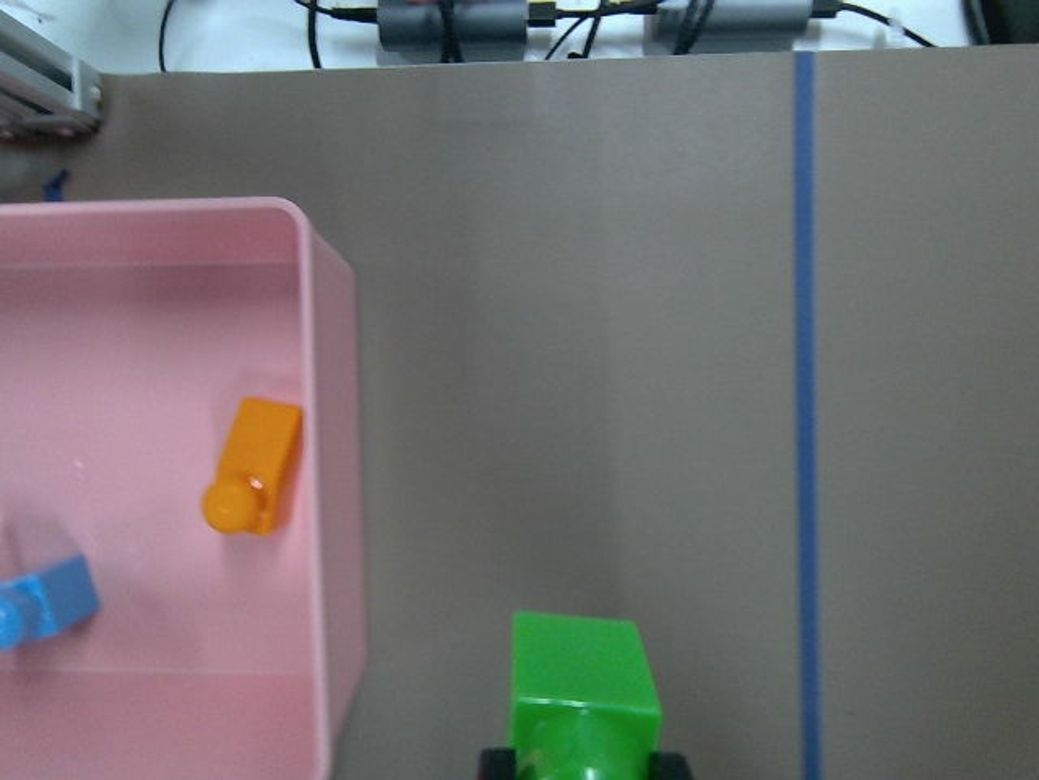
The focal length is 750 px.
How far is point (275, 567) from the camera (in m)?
0.407
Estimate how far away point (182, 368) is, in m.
0.407
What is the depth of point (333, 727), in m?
0.317
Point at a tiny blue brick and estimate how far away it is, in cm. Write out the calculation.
Pixel: (49, 600)
Endpoints: (31, 573), (53, 634)
Span in the image = √((53 - 31)² + (634 - 573)²) = 65 px
Physical span ≈ 3.3 cm
Distance = focal length · physical span / span in the image = 750 · 3.3 / 65 = 38.1 cm
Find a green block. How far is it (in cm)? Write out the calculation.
Pixel: (586, 706)
Endpoints: (512, 696), (656, 696)
Span in the image = 656 - 512 = 144 px
Physical span ≈ 2.9 cm
Distance = focal length · physical span / span in the image = 750 · 2.9 / 144 = 15.1 cm
